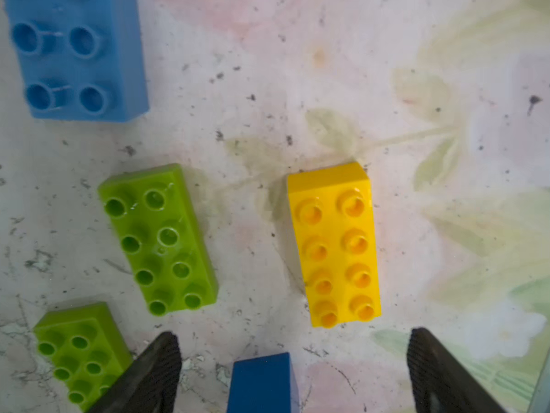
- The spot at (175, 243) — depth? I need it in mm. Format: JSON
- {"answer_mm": 133}
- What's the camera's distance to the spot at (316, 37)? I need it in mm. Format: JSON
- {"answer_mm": 109}
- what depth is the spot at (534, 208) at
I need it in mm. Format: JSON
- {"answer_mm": 139}
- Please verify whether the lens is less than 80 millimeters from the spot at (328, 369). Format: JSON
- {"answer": false}
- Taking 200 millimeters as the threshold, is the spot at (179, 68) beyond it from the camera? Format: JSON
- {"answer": false}
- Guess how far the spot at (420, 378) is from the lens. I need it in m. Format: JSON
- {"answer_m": 0.090}
